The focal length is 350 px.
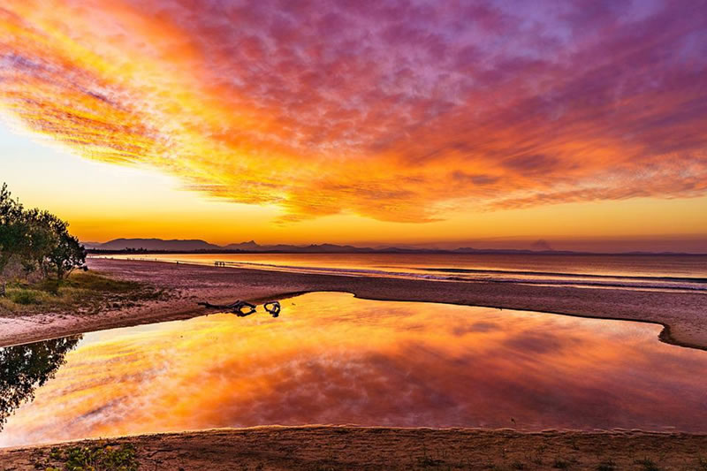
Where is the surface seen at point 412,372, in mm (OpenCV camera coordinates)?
(2773, 6462, 16562)

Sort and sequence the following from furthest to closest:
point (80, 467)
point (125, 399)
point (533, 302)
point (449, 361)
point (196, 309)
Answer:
1. point (533, 302)
2. point (196, 309)
3. point (449, 361)
4. point (125, 399)
5. point (80, 467)

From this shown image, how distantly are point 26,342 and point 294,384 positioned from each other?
56.0 feet

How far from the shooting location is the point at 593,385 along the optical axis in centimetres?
1502

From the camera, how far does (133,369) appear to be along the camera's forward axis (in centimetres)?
1627

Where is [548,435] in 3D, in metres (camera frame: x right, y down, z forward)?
(5.74, 5.88, 10.34)

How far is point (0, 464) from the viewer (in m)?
7.91

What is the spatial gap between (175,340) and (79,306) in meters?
15.4

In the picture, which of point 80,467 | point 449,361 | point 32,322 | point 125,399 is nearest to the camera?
point 80,467

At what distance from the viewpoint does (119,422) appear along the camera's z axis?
36.8 ft

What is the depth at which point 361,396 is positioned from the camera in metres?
13.7

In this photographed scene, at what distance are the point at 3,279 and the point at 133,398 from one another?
104 feet

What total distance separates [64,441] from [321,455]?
739 cm

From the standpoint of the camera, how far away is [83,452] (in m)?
8.36

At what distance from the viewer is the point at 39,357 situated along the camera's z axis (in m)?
17.6

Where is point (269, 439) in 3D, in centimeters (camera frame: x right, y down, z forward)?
(-236, 571, 981)

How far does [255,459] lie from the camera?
841 centimetres

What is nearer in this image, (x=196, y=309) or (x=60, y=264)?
(x=196, y=309)

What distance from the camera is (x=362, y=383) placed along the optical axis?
15062 mm

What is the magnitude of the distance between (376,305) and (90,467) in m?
31.5

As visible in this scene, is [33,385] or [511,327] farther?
[511,327]

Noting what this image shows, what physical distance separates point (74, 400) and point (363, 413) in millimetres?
10542

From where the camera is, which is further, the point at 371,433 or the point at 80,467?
the point at 371,433
